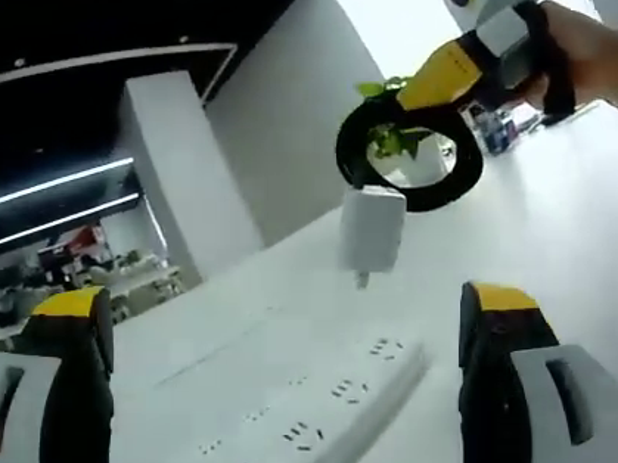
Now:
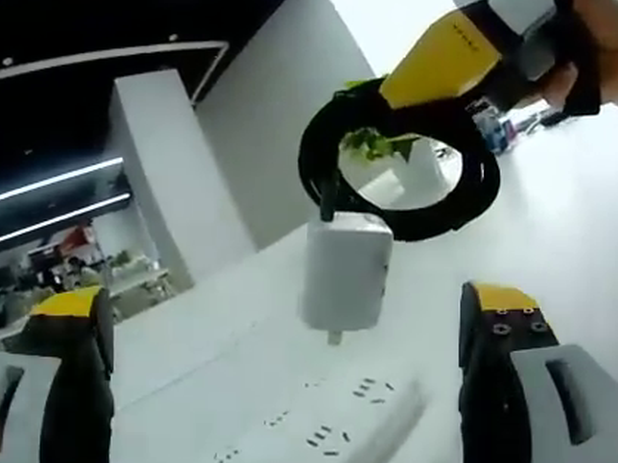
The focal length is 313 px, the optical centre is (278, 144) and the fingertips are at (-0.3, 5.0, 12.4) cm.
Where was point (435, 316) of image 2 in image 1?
[439, 294]
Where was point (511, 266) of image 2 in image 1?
[508, 251]
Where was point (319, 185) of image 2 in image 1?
[351, 165]
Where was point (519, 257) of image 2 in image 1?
[519, 246]
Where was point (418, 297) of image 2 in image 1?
[424, 275]
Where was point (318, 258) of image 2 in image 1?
[349, 217]
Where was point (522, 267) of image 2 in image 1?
[522, 255]
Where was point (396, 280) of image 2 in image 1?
[405, 254]
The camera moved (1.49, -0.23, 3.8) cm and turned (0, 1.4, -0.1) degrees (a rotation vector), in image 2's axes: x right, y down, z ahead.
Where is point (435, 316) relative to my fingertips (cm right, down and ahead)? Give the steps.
Same point in image 1: (439, 294)
Lens distortion: too large to triangulate
Depth by eye ≈ 20.4 cm
Right of the camera ≈ 12.9 cm
Down from the camera ≈ 14.1 cm
Offset = (right, down, depth) - fingertips = (12.9, 14.1, 20.4) - (-0.3, 5.0, 12.4) = (13.2, 9.1, 8.0) cm
Between the fingers? no
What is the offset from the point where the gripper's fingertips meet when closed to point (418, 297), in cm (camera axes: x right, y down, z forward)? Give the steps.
Same point in image 1: (424, 275)
Lens distortion: too large to triangulate
Depth by eye ≈ 25.1 cm
Right of the camera ≈ 13.3 cm
Down from the camera ≈ 14.5 cm
Offset = (right, down, depth) - fingertips = (13.3, 14.5, 25.1) - (-0.3, 5.0, 12.4) = (13.6, 9.5, 12.7) cm
Between the fingers? no
